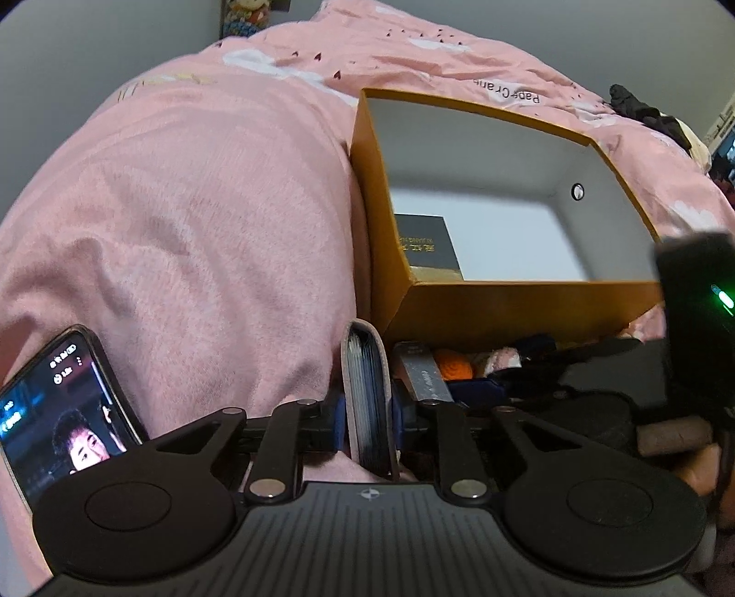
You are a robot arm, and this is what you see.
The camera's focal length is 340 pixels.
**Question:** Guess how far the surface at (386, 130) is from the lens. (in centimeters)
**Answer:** 30.3 centimetres.

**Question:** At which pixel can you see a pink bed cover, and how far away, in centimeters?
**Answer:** (206, 206), 11.8 centimetres

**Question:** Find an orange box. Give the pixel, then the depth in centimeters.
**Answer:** (505, 307), 20.2 centimetres

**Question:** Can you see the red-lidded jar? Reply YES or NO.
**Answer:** NO.

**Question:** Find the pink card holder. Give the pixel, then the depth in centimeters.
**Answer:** (367, 404), 12.4 centimetres

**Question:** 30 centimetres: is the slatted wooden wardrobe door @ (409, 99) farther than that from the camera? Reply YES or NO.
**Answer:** Not in view.

